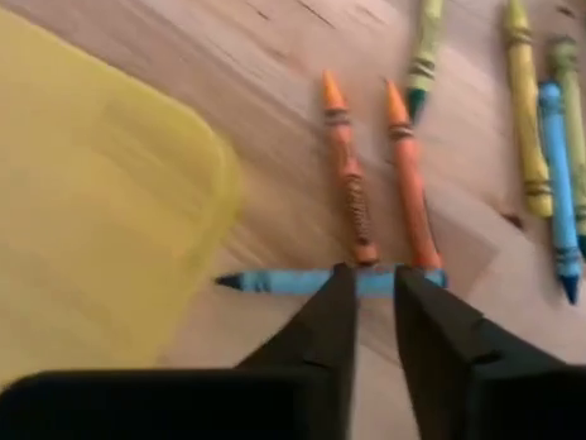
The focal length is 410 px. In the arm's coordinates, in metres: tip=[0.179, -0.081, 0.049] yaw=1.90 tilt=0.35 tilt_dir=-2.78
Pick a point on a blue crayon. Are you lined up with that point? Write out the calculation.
Blue crayon: pixel (297, 282)
Where the gripper would land: (369, 255)
Offset right in the picture ≈ -0.030 m
Offset up in the picture ≈ -0.011 m
Picture right, in the arm's axes = (cos(yaw), sin(yaw)) = (cos(1.90), sin(1.90)) = (-0.323, 0.946)
Picture up, in the arm's axes = (-sin(yaw), cos(yaw)) = (-0.946, -0.323)
Move = offset right × picture right + offset up × picture up = -0.030 × (-0.323, 0.946) + (-0.011) × (-0.946, -0.323) = (0.020, -0.025) m
New position = tip + move = (0.179, -0.081) + (0.020, -0.025) = (0.199, -0.106) m
Length of the move = √(0.020² + (-0.025)²) = 0.032 m
Lined up (within 0.02 m)? 0.032 ≥ 0.02, so no
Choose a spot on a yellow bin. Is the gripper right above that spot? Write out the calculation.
Yellow bin: pixel (44, 225)
Where the gripper would land: (369, 255)
Offset right in the picture ≈ -0.132 m
Offset up in the picture ≈ 0.012 m
Picture right, in the arm's axes = (cos(yaw), sin(yaw)) = (cos(1.90), sin(1.90)) = (-0.323, 0.946)
Picture up, in the arm's axes = (-sin(yaw), cos(yaw)) = (-0.946, -0.323)
Move = offset right × picture right + offset up × picture up = -0.132 × (-0.323, 0.946) + 0.012 × (-0.946, -0.323) = (0.031, -0.129) m
New position = tip + move = (0.179, -0.081) + (0.031, -0.129) = (0.210, -0.210) m
Length of the move = √(0.031² + (-0.129)²) = 0.133 m
Lined up (within 0.02 m)? 0.133 ≥ 0.02, so no
